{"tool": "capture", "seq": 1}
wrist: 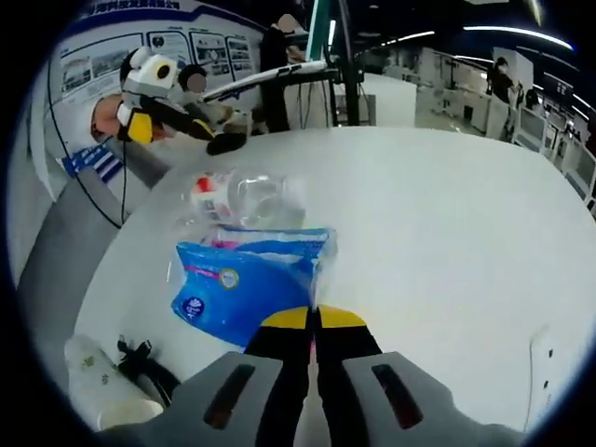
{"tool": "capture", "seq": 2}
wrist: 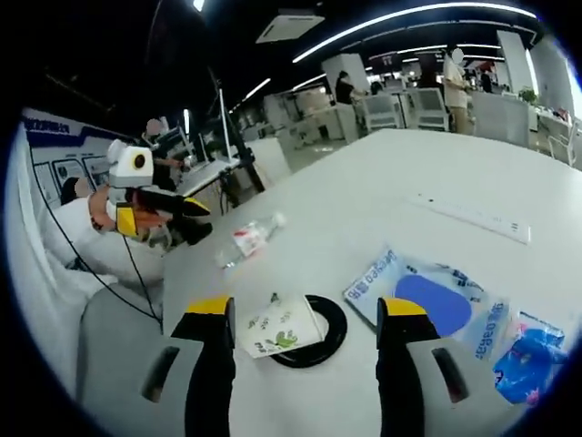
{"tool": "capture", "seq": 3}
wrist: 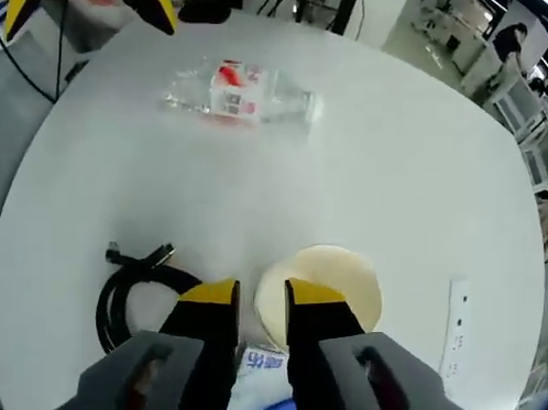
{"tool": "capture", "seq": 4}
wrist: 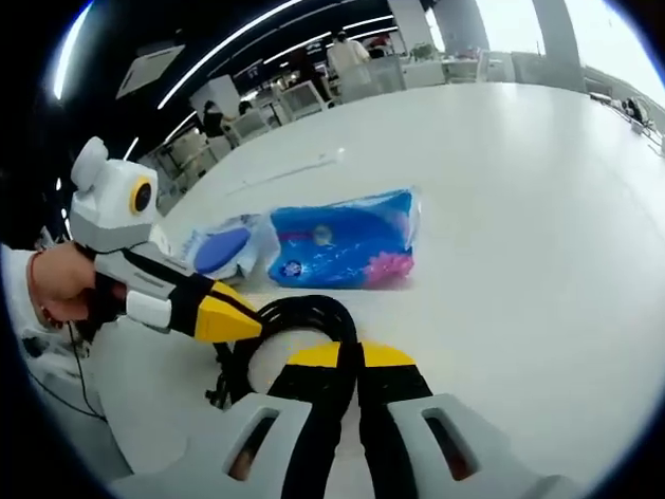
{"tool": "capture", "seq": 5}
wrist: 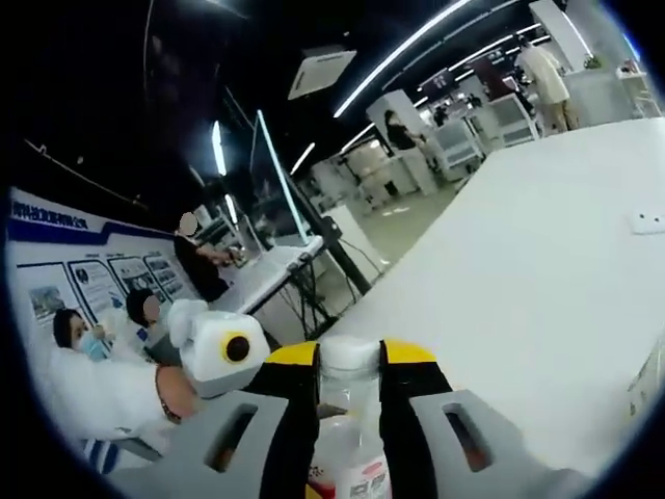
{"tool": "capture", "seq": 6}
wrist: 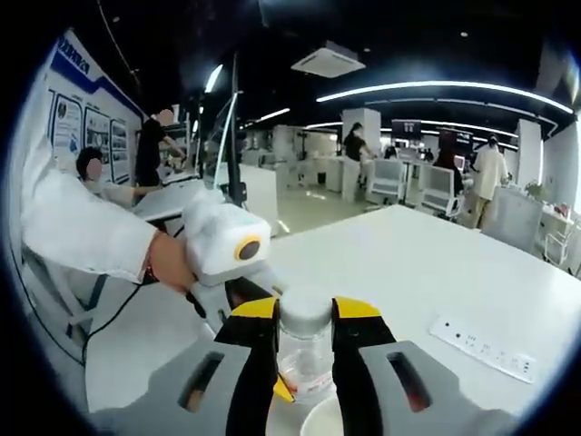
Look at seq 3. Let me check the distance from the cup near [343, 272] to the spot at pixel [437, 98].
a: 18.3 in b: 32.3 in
a: 18.3 in
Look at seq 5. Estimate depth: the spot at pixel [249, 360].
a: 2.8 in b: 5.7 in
b: 5.7 in
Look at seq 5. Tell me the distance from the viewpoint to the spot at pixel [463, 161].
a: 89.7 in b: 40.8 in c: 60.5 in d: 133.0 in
a: 89.7 in
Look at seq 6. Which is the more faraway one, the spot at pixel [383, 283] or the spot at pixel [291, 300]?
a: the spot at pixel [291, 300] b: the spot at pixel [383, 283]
b: the spot at pixel [383, 283]
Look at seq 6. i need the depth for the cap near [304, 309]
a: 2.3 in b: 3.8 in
b: 3.8 in
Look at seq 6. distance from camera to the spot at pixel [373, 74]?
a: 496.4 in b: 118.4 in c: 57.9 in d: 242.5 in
b: 118.4 in
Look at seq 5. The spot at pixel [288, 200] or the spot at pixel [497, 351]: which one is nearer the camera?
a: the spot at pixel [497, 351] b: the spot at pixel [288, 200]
a: the spot at pixel [497, 351]
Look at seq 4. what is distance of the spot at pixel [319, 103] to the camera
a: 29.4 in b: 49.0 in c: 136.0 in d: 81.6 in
d: 81.6 in
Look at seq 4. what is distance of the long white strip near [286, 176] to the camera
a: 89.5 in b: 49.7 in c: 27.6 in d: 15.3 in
d: 15.3 in
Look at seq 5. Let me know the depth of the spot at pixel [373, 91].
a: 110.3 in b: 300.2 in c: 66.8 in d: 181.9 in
d: 181.9 in
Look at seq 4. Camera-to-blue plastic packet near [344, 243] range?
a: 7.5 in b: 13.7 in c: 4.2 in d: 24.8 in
a: 7.5 in
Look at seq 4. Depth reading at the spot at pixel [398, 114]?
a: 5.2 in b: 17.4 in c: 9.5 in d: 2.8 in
b: 17.4 in
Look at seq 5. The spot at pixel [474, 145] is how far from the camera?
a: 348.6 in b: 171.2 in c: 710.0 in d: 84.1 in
d: 84.1 in
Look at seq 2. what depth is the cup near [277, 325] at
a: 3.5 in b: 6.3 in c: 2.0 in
b: 6.3 in
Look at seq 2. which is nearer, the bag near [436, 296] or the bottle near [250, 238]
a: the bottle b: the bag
b: the bag
